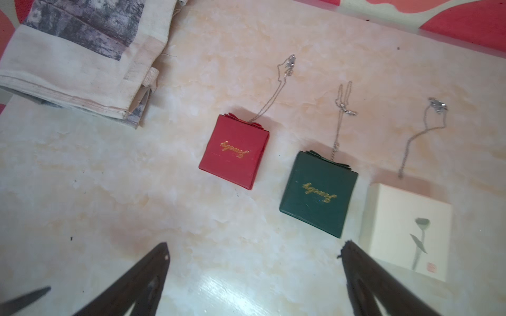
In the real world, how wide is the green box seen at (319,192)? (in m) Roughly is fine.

0.08 metres wide.

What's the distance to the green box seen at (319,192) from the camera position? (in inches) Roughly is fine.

Roughly 10 inches.

